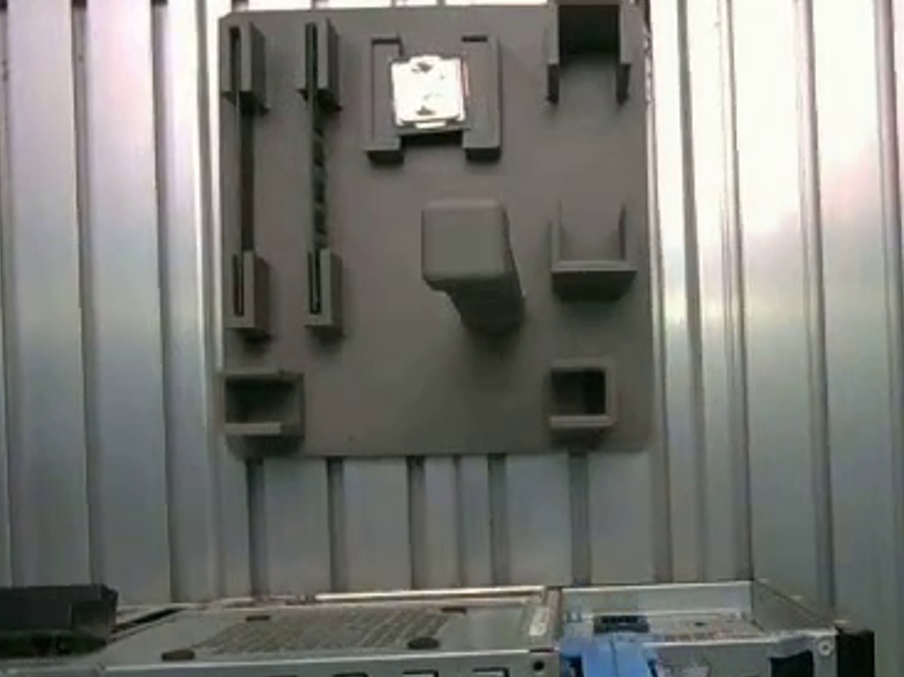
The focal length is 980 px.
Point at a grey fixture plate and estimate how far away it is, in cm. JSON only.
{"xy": [385, 345], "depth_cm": 46.9}
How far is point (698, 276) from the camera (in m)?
0.480
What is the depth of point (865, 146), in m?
0.480
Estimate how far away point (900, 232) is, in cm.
48.0
